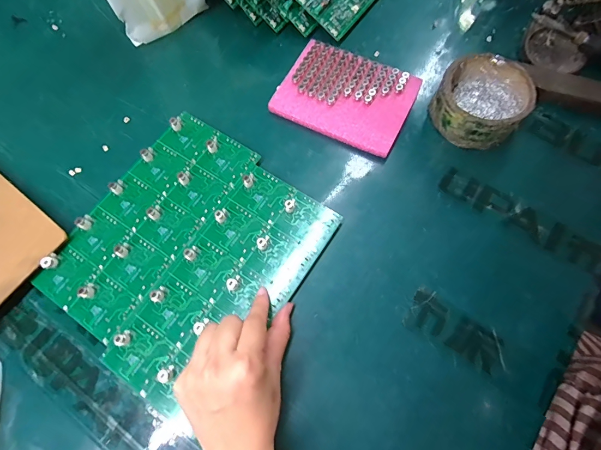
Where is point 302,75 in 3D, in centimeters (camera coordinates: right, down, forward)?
(0.3, -17.0, 39.1)

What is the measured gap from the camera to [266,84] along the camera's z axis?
413 millimetres

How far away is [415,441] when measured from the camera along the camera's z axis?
278mm

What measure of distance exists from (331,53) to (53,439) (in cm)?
46.6

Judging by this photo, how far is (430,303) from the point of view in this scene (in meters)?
0.316

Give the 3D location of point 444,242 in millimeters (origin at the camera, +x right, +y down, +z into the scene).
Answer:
(140, 17, 334)

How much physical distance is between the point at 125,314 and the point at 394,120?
332 mm

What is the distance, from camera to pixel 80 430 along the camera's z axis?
288 mm

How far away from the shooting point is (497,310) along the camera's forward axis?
1.016ft

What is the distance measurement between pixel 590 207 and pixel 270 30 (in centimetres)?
41.0

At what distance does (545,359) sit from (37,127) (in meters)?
0.569

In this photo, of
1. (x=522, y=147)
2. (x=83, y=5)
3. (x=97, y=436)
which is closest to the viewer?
(x=97, y=436)

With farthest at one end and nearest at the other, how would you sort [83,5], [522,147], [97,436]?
1. [83,5]
2. [522,147]
3. [97,436]

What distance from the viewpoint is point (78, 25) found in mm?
440

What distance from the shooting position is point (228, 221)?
0.339 metres

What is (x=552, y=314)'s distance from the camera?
1.003ft

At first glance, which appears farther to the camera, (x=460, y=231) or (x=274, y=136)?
(x=274, y=136)

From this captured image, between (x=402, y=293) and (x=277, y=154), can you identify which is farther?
(x=277, y=154)

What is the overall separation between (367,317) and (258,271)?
0.110m

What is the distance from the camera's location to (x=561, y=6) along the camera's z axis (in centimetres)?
39.1

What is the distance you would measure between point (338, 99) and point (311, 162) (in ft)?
0.260

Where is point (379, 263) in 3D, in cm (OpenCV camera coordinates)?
(7.6, 3.7, 33.1)

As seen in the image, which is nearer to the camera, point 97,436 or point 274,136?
point 97,436
